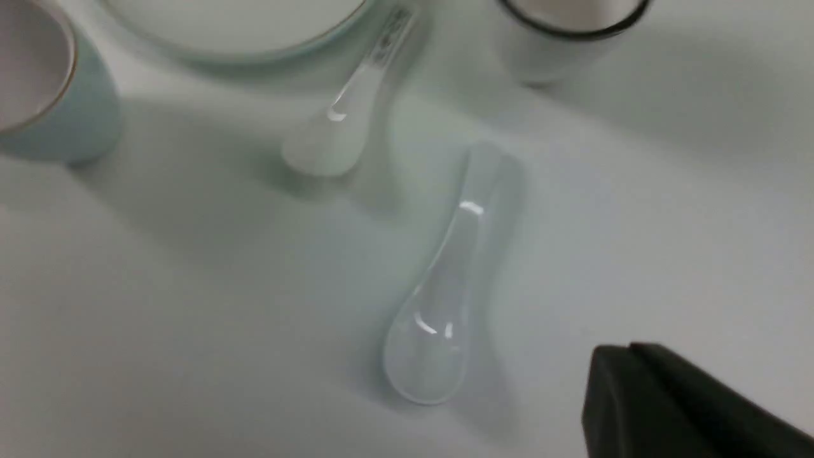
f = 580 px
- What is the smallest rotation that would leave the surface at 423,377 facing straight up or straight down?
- Approximately 1°
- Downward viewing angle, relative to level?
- Approximately 73°
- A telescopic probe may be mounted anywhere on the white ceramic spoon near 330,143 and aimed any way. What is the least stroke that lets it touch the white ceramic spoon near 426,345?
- Approximately 57 mm
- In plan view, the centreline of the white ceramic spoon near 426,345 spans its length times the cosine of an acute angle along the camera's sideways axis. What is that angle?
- Approximately 78°
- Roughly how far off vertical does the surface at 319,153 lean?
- Approximately 81°
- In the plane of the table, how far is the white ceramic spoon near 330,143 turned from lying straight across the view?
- Approximately 55°
